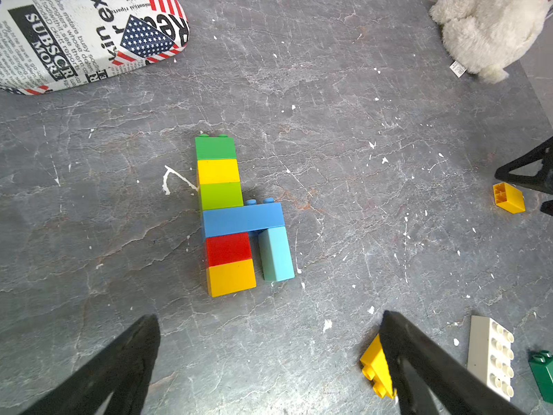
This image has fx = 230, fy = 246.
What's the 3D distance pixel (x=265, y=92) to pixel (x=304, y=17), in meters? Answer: 0.150
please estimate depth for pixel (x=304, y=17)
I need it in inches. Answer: 12.5
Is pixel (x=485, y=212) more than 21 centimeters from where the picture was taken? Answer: Yep.
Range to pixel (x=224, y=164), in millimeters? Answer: 185
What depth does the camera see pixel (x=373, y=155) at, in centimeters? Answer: 29.2
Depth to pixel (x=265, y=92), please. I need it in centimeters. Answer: 25.8
